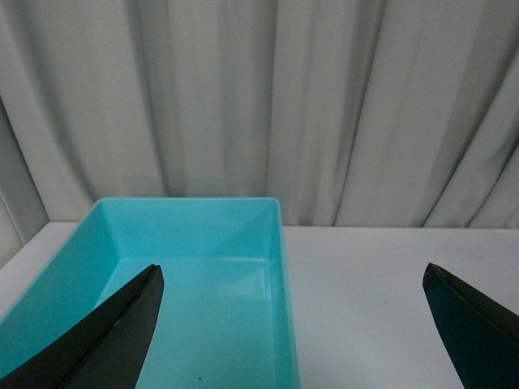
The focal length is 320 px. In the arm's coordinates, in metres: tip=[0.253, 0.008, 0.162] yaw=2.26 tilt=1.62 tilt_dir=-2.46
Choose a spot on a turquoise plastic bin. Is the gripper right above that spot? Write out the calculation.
Turquoise plastic bin: pixel (224, 334)
Spot straight below the gripper: below the image
Offset right in the image ≈ -0.042 m
Offset up in the image ≈ 0.177 m
Image right, in the arm's axes = (cos(yaw), sin(yaw)) = (cos(2.26), sin(2.26)) = (-0.636, 0.772)
Image up, in the arm's axes = (-sin(yaw), cos(yaw)) = (-0.772, -0.636)
Move = offset right × image right + offset up × image up = -0.042 × (-0.636, 0.772) + 0.177 × (-0.772, -0.636) = (-0.110, -0.145) m
Target = tip + move = (0.253, 0.008) + (-0.110, -0.145) = (0.143, -0.137) m
Length of the move = √((-0.110)² + (-0.145)²) = 0.182 m
Lined up (within 0.02 m)? 0.182 ≥ 0.02, so no
